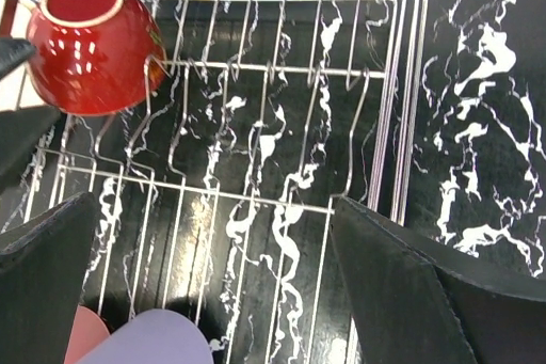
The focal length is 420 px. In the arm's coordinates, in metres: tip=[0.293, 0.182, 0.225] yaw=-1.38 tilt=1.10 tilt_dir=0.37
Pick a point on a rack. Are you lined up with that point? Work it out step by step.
Rack: pixel (218, 179)
Where the gripper would land, going straight down: (296, 223)
Gap right in the picture: about -0.067 m
Gap up in the picture: about 0.038 m
Picture right, in the arm's axes = (cos(yaw), sin(yaw)) = (cos(-1.38), sin(-1.38)) = (0.190, -0.982)
Picture up, in the arm's axes = (-sin(yaw), cos(yaw)) = (0.982, 0.190)
Move = gap right * picture right + gap up * picture up = -0.067 * (0.190, -0.982) + 0.038 * (0.982, 0.190) = (0.025, 0.073) m
Goal = tip + move = (0.293, 0.182) + (0.025, 0.073) = (0.318, 0.255) m
Length of the move = sqrt(0.025^2 + 0.073^2) = 0.077 m
Lined up (within 0.02 m)? 0.077 >= 0.02, so no
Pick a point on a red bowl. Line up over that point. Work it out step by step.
Red bowl: pixel (95, 35)
Where the gripper would land, going straight down: (296, 223)
Gap right in the picture: about -0.117 m
Gap up in the picture: about 0.128 m
Picture right, in the arm's axes = (cos(yaw), sin(yaw)) = (cos(-1.38), sin(-1.38)) = (0.190, -0.982)
Picture up, in the arm's axes = (-sin(yaw), cos(yaw)) = (0.982, 0.190)
Move = gap right * picture right + gap up * picture up = -0.117 * (0.190, -0.982) + 0.128 * (0.982, 0.190) = (0.103, 0.139) m
Goal = tip + move = (0.293, 0.182) + (0.103, 0.139) = (0.396, 0.321) m
Length of the move = sqrt(0.103^2 + 0.139^2) = 0.173 m
Lined up before the move (within 0.02 m)? 0.173 >= 0.02, so no
